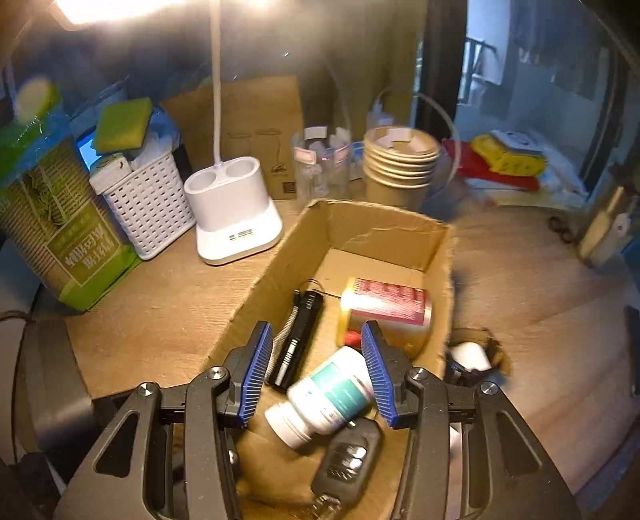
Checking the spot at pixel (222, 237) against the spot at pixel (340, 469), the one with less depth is the spot at pixel (340, 469).
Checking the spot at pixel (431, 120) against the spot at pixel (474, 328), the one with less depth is the spot at pixel (474, 328).
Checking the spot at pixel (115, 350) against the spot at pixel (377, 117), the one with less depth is the spot at pixel (115, 350).
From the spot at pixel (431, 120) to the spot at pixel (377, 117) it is twenty centimetres.
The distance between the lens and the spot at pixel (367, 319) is sixteen centimetres.
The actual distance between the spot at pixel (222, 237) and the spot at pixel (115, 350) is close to nineteen centimetres.
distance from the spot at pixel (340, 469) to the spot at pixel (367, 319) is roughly eleven centimetres
